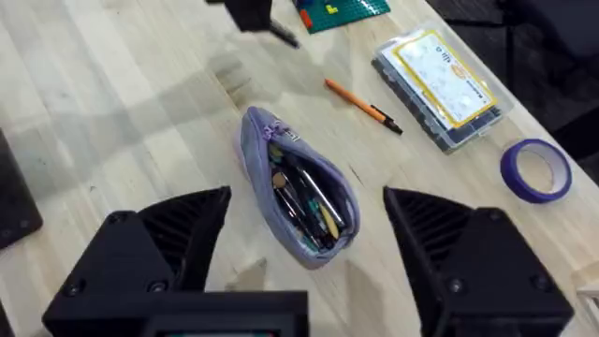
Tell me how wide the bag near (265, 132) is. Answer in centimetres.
The bag near (265, 132) has a width of 9.8 centimetres.
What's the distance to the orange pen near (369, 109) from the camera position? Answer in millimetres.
The orange pen near (369, 109) is at a depth of 527 millimetres.
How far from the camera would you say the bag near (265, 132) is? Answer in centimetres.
The camera is separated from the bag near (265, 132) by 39.9 centimetres.
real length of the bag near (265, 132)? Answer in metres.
Along its longest axis, the bag near (265, 132) measures 0.205 metres.
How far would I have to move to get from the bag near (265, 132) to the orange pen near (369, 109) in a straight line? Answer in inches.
The real-world distance between the bag near (265, 132) and the orange pen near (369, 109) is approximately 7.9 inches.
